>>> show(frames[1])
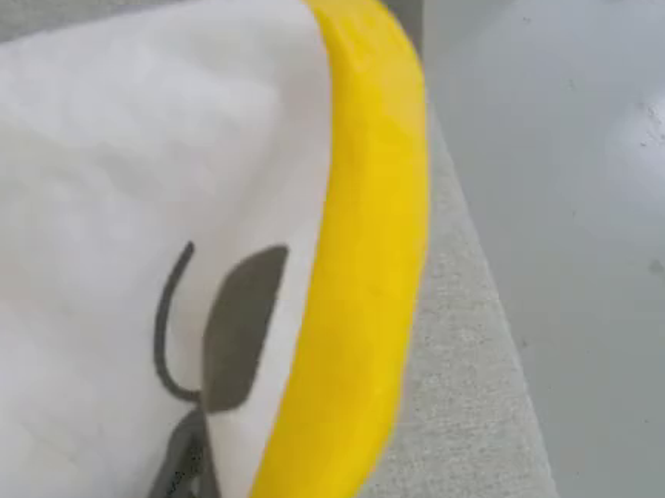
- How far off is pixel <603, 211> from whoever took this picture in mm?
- Approx. 970 millimeters.
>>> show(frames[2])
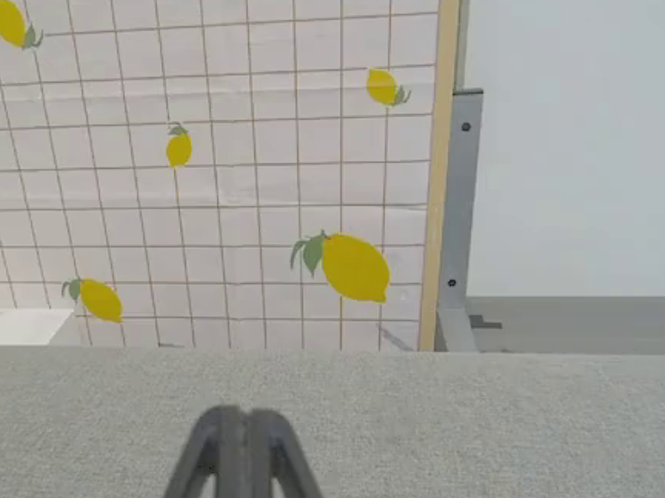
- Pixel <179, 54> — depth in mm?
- Approx. 868 millimeters.
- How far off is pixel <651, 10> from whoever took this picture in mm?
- Approx. 1004 millimeters.
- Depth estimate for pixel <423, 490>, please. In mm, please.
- Approx. 319 millimeters.
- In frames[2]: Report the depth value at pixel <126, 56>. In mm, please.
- Approx. 869 millimeters.
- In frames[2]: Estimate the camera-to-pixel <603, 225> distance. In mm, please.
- Approx. 1104 millimeters.
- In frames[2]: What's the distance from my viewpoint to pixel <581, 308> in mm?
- Approx. 1153 millimeters.
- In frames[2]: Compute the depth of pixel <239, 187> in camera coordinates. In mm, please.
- Approx. 921 millimeters.
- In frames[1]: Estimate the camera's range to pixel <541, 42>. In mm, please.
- Approx. 1063 millimeters.
